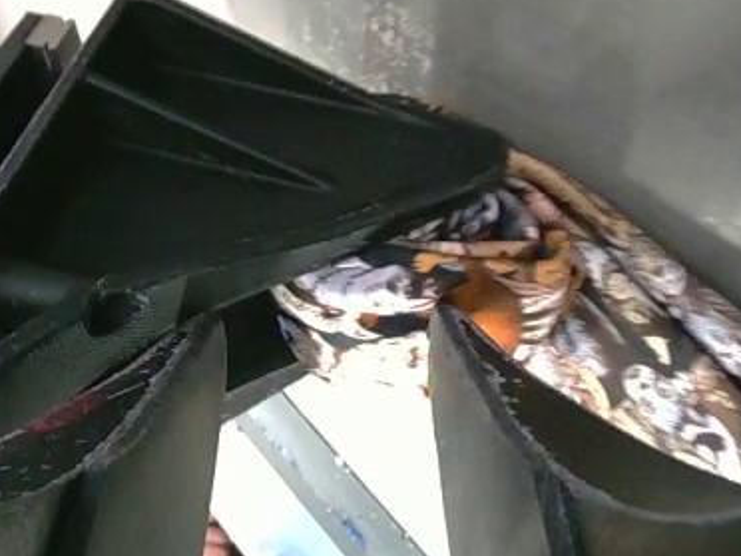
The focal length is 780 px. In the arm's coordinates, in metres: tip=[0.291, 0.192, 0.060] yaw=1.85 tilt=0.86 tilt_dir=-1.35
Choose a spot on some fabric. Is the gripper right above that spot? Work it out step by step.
Fabric: at (560, 279)
Spot straight below the gripper: (326, 321)
Gap right in the image ≈ 0.027 m
Gap up in the image ≈ 0.010 m
Image right, in the arm's axes = (cos(yaw), sin(yaw)) = (cos(1.85), sin(1.85)) = (-0.276, 0.961)
Image up, in the arm's axes = (-sin(yaw), cos(yaw)) = (-0.961, -0.276)
Move = gap right · image right + gap up · image up = 0.027 · (-0.276, 0.961) + 0.010 · (-0.961, -0.276) = (-0.017, 0.023) m
New position = tip + move = (0.291, 0.192) + (-0.017, 0.023) = (0.274, 0.215) m
Distance to move = √((-0.017)² + 0.023²) = 0.029 m
Lined up (within 0.02 m)? 0.029 ≥ 0.02, so no
